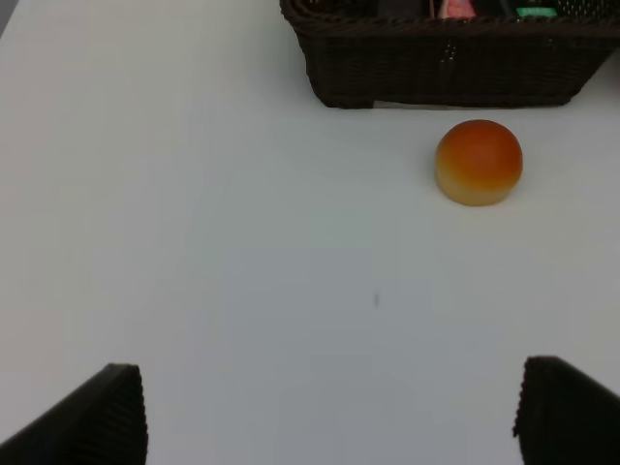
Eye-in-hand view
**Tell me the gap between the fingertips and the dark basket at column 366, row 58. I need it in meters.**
The dark basket at column 366, row 58 lies roughly 0.384 meters from the fingertips.

